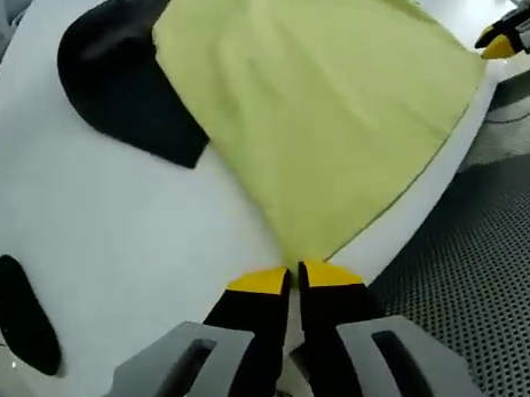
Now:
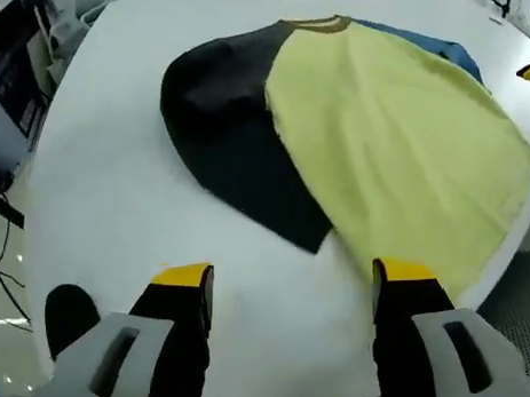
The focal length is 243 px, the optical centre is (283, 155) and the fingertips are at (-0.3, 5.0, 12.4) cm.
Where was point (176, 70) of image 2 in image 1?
[72, 32]
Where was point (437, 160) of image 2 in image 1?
[345, 62]
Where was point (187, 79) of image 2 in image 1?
[81, 37]
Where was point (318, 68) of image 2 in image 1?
[212, 1]
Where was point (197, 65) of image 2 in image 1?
[92, 22]
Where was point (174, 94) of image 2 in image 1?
[68, 54]
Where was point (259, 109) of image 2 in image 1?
[148, 47]
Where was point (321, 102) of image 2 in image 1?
[210, 30]
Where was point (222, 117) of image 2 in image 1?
[111, 61]
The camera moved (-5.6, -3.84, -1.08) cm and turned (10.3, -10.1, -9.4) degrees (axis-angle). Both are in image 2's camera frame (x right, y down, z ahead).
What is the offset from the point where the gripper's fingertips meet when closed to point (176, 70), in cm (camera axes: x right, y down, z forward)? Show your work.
Same point in image 1: (72, 32)
Lens distortion: too large to triangulate
Estimated depth ≈ 22.4 cm
Right of the camera ≈ -11.1 cm
Down from the camera ≈ -8.8 cm
Offset = (right, down, depth) − fingertips = (-11.1, -8.8, 22.4) − (-0.3, 5.0, 12.4) = (-10.8, -13.8, 10.0) cm
Between the fingers? no
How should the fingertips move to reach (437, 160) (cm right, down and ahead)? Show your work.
Same point in image 1: (345, 62)
Lens distortion: too large to triangulate
Estimated depth ≈ 21.0 cm
Right of the camera ≈ 15.5 cm
Down from the camera ≈ 0.5 cm
Offset = (right, down, depth) − fingertips = (15.5, 0.5, 21.0) − (-0.3, 5.0, 12.4) = (15.8, -4.5, 8.6) cm
Between the fingers? no
